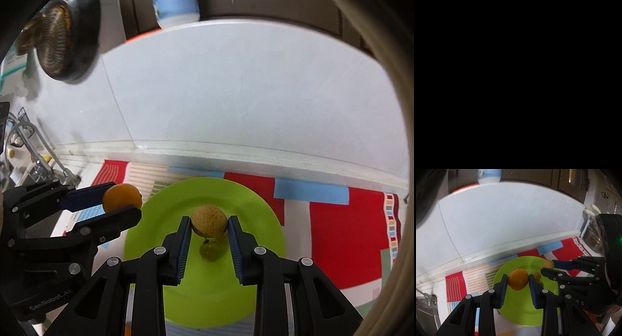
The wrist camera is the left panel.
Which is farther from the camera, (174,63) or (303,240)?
(303,240)

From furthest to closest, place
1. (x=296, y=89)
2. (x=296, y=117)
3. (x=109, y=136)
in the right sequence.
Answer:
(x=109, y=136)
(x=296, y=117)
(x=296, y=89)

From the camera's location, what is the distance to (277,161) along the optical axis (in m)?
0.240

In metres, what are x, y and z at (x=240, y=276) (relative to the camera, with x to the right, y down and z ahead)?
(0.015, 0.049, 0.066)

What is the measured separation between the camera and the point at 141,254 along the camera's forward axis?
19.1 centimetres

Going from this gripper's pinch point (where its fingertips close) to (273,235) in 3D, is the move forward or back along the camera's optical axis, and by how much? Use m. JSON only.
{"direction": "forward", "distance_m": 0.061}

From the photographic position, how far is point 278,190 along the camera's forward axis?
245 mm

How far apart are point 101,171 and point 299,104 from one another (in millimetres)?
411

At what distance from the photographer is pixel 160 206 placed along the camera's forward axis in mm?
239

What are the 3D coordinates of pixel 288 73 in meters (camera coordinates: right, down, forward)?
(0.094, -0.124, 0.142)

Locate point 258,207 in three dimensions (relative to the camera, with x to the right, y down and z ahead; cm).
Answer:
(7.0, 4.4, 22.0)

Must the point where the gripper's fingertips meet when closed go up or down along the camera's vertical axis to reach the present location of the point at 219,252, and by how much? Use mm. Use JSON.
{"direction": "down", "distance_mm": 60}

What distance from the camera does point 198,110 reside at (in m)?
0.214

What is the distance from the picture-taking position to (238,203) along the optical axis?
23.3cm

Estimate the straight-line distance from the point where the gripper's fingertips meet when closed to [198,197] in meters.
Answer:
0.121

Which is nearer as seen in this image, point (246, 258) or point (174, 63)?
point (246, 258)

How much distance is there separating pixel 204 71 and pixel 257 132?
4.58 inches

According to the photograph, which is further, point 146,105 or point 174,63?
point 146,105

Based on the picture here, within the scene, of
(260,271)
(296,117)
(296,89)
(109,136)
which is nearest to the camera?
(260,271)

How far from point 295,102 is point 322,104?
41 mm

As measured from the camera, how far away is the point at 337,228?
18.9cm

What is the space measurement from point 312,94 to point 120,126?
1.086ft

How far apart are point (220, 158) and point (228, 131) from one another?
4.7cm

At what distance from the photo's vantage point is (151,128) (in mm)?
260

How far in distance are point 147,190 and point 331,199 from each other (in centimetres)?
33.7

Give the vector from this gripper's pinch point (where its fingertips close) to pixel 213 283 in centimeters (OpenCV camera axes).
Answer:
(0.5, 9.7, 3.9)

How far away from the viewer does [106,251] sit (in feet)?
0.675
